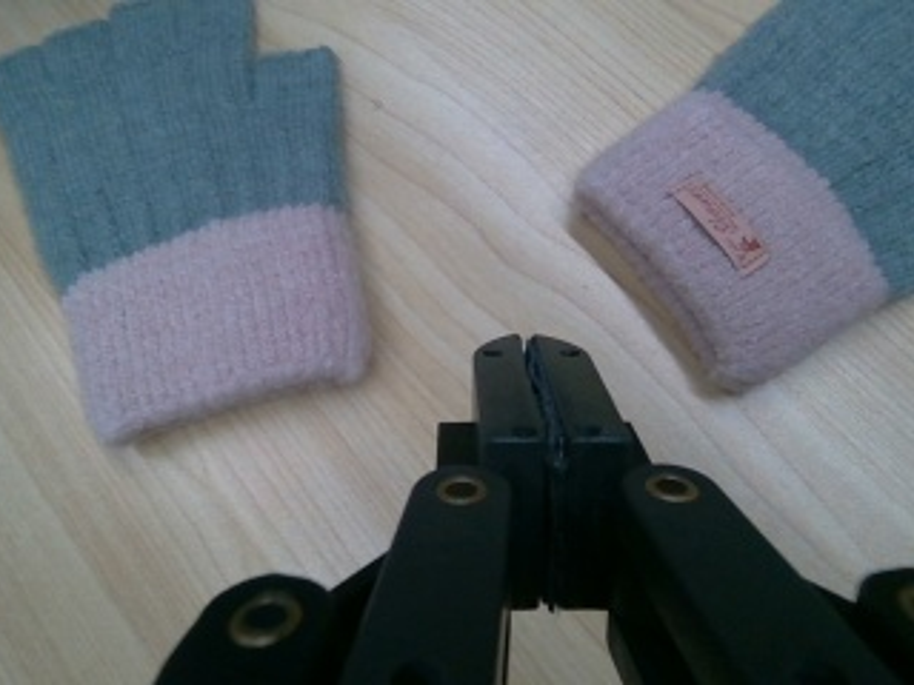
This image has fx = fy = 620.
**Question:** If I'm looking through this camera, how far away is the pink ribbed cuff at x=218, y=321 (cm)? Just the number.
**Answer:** 17.7

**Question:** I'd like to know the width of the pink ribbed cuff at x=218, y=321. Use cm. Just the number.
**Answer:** 5.2

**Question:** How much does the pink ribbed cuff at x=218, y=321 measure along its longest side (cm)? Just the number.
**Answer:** 8.4

